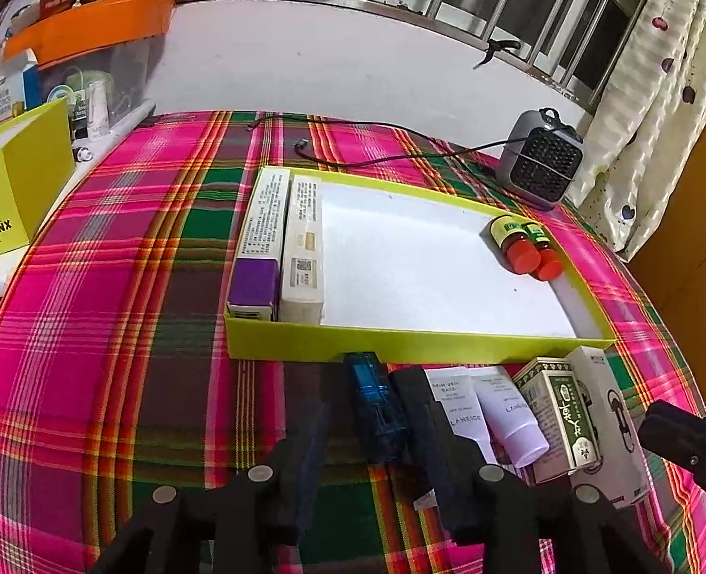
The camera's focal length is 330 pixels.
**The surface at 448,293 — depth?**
229 mm.

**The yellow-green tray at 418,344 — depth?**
165 mm.

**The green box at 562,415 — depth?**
141 mm.

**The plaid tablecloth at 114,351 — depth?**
145 mm.

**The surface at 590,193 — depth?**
748 mm.

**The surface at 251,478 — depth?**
69 mm.

